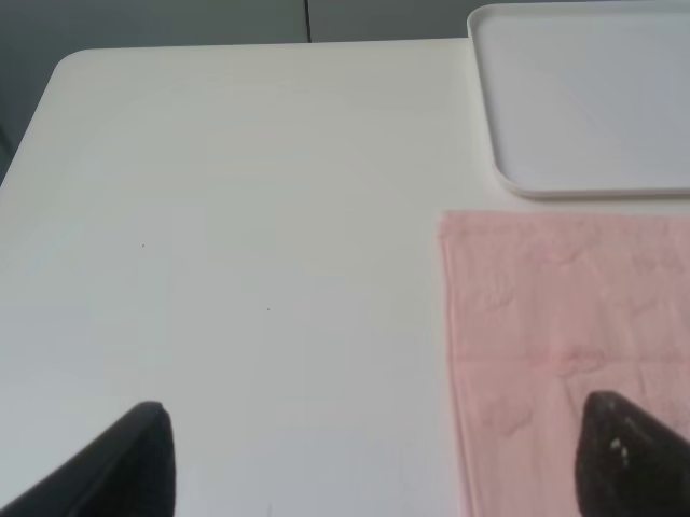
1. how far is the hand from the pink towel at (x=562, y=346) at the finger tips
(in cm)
31.9cm from the fingertips.
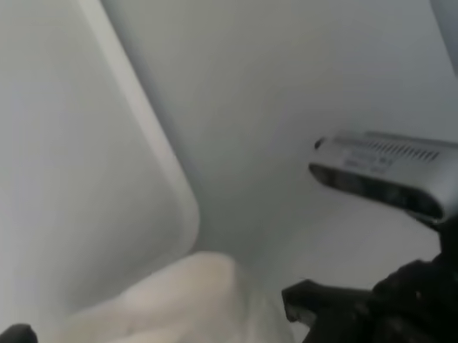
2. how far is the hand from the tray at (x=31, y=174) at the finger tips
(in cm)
21.0cm from the fingertips.
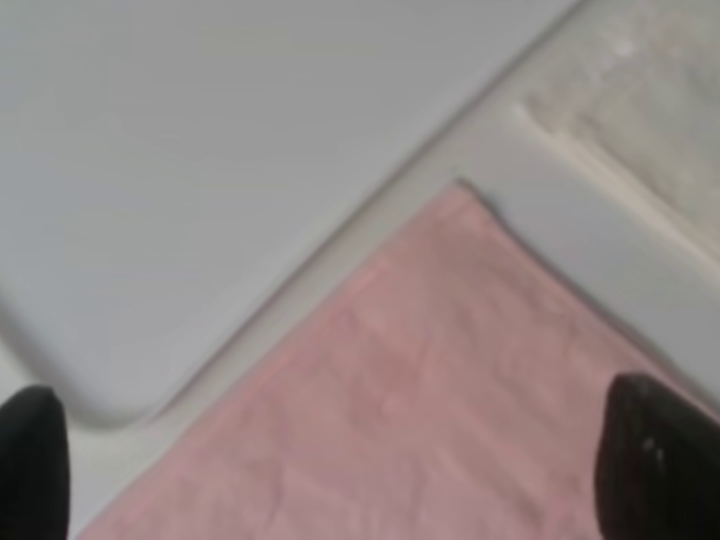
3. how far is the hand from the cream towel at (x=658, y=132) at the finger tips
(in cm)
32.5cm from the fingertips.
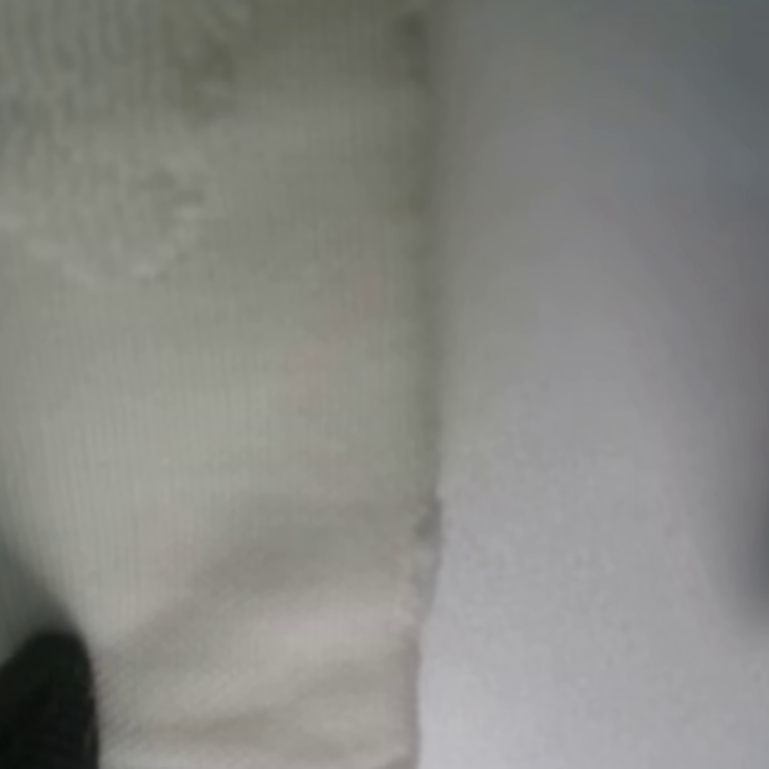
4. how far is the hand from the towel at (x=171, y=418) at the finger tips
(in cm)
4.0cm from the fingertips.
